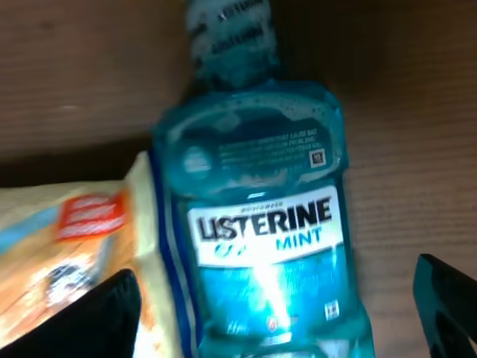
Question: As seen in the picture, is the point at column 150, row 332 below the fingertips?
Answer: yes

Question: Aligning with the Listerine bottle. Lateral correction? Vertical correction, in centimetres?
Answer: 0.5 cm to the left, then 2.7 cm up

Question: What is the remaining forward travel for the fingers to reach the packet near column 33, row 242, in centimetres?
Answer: 2.3 cm

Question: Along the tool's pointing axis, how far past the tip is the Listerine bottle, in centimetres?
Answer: 3.6 cm

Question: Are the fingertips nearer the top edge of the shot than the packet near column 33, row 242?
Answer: no

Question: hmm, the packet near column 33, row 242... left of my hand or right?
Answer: left

